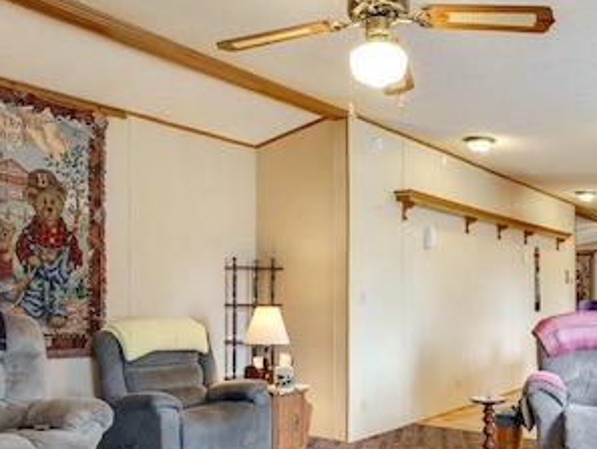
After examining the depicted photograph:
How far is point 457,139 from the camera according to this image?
18.3 feet

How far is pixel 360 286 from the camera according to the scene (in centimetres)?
493

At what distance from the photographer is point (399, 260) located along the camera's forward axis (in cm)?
537

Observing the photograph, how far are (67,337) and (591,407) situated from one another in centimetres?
349

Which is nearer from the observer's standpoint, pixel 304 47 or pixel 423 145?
pixel 304 47

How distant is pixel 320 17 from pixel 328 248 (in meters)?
2.05

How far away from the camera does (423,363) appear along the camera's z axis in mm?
5615

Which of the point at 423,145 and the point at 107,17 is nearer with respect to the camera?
the point at 107,17

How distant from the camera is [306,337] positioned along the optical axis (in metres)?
5.09

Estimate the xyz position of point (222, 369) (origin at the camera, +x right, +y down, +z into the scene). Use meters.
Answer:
(-0.61, 1.21, 5.27)

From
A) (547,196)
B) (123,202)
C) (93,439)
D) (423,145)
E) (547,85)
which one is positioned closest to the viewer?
(93,439)

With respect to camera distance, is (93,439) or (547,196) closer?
(93,439)

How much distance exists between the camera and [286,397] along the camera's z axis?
14.6ft

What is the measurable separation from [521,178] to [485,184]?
74 cm

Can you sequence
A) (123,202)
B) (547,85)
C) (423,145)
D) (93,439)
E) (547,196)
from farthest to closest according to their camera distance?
(547,196) → (423,145) → (123,202) → (547,85) → (93,439)

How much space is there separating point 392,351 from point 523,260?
9.85 ft

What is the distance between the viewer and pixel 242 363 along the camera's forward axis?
5.34m

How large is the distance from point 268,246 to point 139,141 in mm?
1314

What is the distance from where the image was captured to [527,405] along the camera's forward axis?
399 centimetres

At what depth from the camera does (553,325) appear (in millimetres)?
4348

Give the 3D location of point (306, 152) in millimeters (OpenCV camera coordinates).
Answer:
(88, -570, 5265)

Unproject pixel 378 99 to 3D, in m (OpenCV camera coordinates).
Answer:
(0.60, -0.89, 4.70)

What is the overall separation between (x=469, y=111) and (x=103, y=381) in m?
3.18
